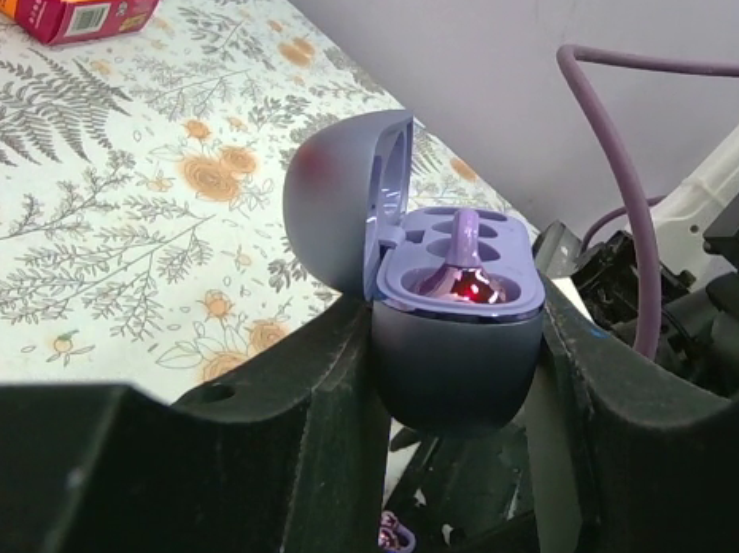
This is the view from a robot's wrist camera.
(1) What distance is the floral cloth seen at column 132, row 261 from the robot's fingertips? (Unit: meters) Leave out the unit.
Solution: 0.284
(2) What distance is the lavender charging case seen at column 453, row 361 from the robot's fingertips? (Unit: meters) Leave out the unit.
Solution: 0.060
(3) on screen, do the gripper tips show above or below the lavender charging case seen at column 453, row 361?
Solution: above
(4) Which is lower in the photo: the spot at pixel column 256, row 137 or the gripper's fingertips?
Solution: the gripper's fingertips
